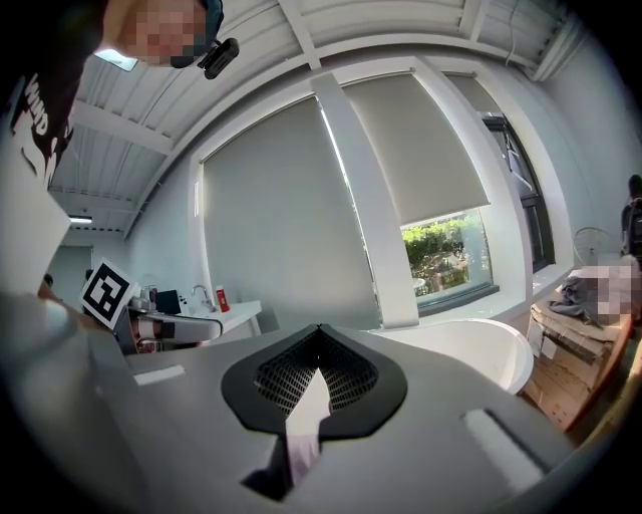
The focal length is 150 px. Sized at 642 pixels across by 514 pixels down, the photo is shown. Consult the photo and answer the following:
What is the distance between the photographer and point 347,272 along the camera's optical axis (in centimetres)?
100.6

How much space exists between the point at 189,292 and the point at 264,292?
0.919m

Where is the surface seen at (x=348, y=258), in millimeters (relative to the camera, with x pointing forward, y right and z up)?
(1004, 172, -43)

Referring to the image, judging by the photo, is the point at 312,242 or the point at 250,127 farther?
the point at 250,127

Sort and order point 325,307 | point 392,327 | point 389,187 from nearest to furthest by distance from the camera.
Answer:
1. point 392,327
2. point 389,187
3. point 325,307

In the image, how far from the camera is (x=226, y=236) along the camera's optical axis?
4.324 feet

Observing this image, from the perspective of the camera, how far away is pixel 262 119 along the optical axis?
4.007 ft

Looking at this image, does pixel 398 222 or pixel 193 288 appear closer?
pixel 398 222

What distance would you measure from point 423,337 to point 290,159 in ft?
5.034

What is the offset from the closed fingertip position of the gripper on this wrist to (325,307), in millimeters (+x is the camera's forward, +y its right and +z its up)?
(938, 26, -344)

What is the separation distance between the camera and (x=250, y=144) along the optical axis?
4.139ft

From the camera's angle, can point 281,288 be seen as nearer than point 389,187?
No

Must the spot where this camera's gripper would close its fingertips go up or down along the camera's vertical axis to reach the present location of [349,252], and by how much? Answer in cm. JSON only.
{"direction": "up", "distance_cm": 5.0}

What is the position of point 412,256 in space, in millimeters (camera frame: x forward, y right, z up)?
(1067, 689, -35)

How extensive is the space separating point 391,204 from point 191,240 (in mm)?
1821

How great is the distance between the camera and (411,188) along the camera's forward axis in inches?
34.67

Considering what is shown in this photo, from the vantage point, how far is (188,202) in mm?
1299

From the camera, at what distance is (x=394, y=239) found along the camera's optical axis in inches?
30.45

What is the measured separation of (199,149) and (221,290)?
1692mm

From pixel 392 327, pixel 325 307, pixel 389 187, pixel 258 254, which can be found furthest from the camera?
pixel 258 254

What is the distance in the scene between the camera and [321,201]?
41.58 inches

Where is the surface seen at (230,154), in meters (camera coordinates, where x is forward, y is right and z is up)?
(1.340, -1.009, 1.067)

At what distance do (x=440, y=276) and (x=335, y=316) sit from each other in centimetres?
86.9

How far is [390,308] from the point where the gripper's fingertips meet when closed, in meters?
0.813

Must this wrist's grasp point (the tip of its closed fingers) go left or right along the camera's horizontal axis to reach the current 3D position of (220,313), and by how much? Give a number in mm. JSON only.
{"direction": "left", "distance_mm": 784}

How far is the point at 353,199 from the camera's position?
0.852 metres

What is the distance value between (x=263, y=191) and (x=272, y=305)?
3.148 feet
